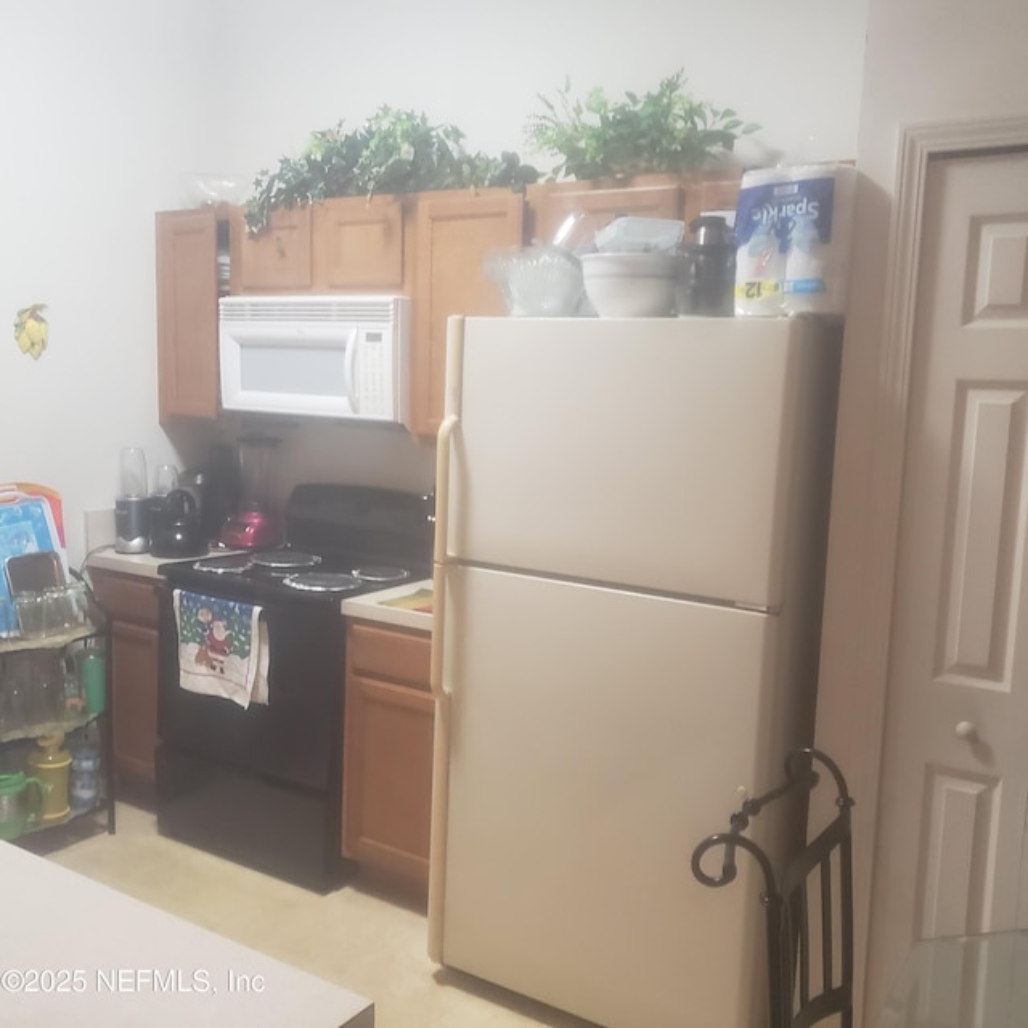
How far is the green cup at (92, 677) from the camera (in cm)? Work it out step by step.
Edge pixels: (90, 647), (97, 716)
Actual size ≈ 21.5 cm
Apparent size = √((97 − 90)² + (716 − 647)²) = 69 px
Focal length ≈ 1010 px
Depth = focal length × actual size ÷ apparent size = 1010 × 21.5 ÷ 69 = 314.7 cm
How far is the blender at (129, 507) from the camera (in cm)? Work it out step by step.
Edge pixels: (130, 446), (132, 554)
Actual size ≈ 36.4 cm
Apparent size = √((132 − 130)² + (554 − 446)²) = 108 px
Depth = focal length × actual size ÷ apparent size = 1010 × 36.4 ÷ 108 = 340.4 cm
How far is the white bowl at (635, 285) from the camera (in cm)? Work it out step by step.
Edge pixels: (583, 283), (677, 284)
Actual size ≈ 19.9 cm
Apparent size = √((677 − 583)² + (284 − 283)²) = 94 px
Depth = focal length × actual size ÷ apparent size = 1010 × 19.9 ÷ 94 = 213.8 cm
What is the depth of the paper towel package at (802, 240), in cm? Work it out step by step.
Edge pixels: (797, 165), (796, 314)
Actual size ≈ 29.5 cm
Apparent size = √((797 − 796)² + (314 − 165)²) = 149 px
Depth = focal length × actual size ÷ apparent size = 1010 × 29.5 ÷ 149 = 200.0 cm
